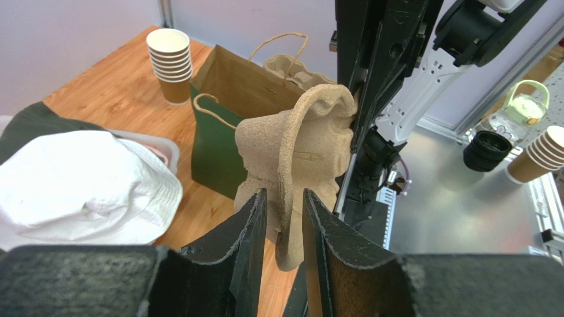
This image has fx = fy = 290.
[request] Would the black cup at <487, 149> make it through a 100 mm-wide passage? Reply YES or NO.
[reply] YES.
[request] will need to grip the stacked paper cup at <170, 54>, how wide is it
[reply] About 85 mm.
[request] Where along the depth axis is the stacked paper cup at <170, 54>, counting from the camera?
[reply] About 608 mm.
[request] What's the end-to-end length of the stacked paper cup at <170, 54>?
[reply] About 182 mm.
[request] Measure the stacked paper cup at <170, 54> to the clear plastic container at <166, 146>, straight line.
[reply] About 213 mm.
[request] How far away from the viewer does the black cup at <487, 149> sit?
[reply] About 740 mm.
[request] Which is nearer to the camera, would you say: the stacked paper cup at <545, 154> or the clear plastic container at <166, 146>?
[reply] The clear plastic container.
